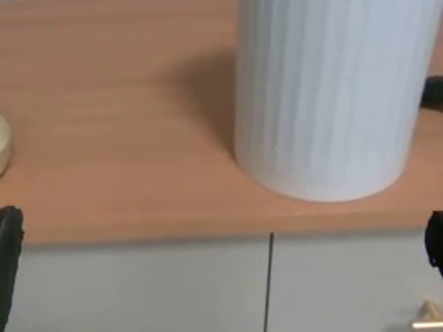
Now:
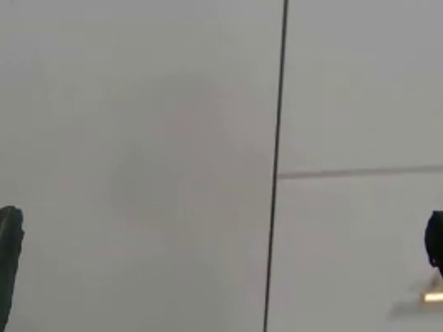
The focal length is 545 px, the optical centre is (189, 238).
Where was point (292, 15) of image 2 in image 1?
[273, 305]
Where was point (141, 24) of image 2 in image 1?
[173, 311]
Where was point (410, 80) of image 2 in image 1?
[354, 331]
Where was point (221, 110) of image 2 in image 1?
out of view
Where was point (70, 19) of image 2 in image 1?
[127, 309]
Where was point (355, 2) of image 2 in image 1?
[314, 299]
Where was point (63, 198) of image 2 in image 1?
out of view
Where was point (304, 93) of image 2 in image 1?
out of view
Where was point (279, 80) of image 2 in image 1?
out of view
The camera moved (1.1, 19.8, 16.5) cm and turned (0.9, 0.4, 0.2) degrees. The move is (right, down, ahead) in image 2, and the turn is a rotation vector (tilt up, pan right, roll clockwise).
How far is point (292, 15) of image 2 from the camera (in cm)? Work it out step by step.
Match in image 1: (273, 305)
Lens distortion: small
Without the rotation = (273, 305) rotated by (-0.9, -0.4, -0.2) degrees = (270, 313)
Parallax in y = 313 - 15 = 298 px
Pixels from centre = 313 - 238 = 75 px
Depth = (focal length × move down - pixels from centre × move ahead) / parallax = (545 × 19.8 - 75 × 16.5) / 298 = (10791 - 1237.5) / 298 = 9553.5 / 298 = 32.1 cm
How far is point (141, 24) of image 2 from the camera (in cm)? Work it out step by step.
Match in image 1: (173, 311)
Lens distortion: small
Without the rotation = (173, 311) rotated by (-0.9, -0.4, -0.2) degrees = (169, 320)
Parallax in y = 320 - 24 = 296 px
Pixels from centre = 320 - 238 = 82 px
Depth = (focal length × move down - pixels from centre × move ahead) / parallax = (545 × 19.8 - 82 × 16.5) / 296 = (10791 - 1353) / 296 = 9438 / 296 = 31.9 cm
